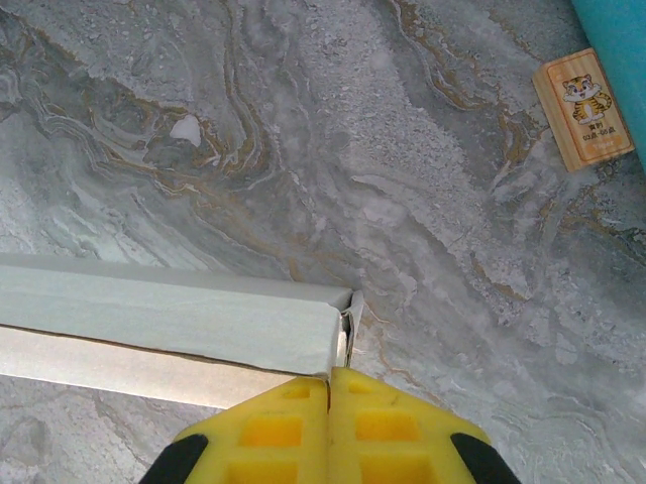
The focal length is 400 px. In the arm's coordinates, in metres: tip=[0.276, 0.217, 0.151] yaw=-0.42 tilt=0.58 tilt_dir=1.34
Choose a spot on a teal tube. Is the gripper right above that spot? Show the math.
Teal tube: at (613, 24)
Going straight down, the gripper lands at: (357, 333)
Gap right in the picture ≈ 0.138 m
Gap up in the picture ≈ 0.156 m
Picture right, in the arm's axes = (cos(yaw), sin(yaw)) = (cos(-0.42), sin(-0.42)) = (0.913, -0.408)
Picture up, in the arm's axes = (-sin(yaw), cos(yaw)) = (0.408, 0.913)
Move = gap right × picture right + gap up × picture up = 0.138 × (0.913, -0.408) + 0.156 × (0.408, 0.913) = (0.190, 0.086) m
New position = tip + move = (0.276, 0.217) + (0.190, 0.086) = (0.466, 0.303) m
Distance to move = √(0.190² + 0.086²) = 0.209 m
Lined up (within 0.02 m)? 0.209 ≥ 0.02, so no
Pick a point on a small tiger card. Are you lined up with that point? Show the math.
Small tiger card: at (579, 105)
Going straight down, the gripper lands at: (357, 333)
Gap right in the picture ≈ 0.124 m
Gap up in the picture ≈ 0.120 m
Picture right, in the arm's axes = (cos(yaw), sin(yaw)) = (cos(-0.42), sin(-0.42)) = (0.913, -0.408)
Picture up, in the arm's axes = (-sin(yaw), cos(yaw)) = (0.408, 0.913)
Move = gap right × picture right + gap up × picture up = 0.124 × (0.913, -0.408) + 0.120 × (0.408, 0.913) = (0.162, 0.059) m
New position = tip + move = (0.276, 0.217) + (0.162, 0.059) = (0.438, 0.276) m
Distance to move = √(0.162² + 0.059²) = 0.172 m
Lined up (within 0.02 m)? 0.172 ≥ 0.02, so no
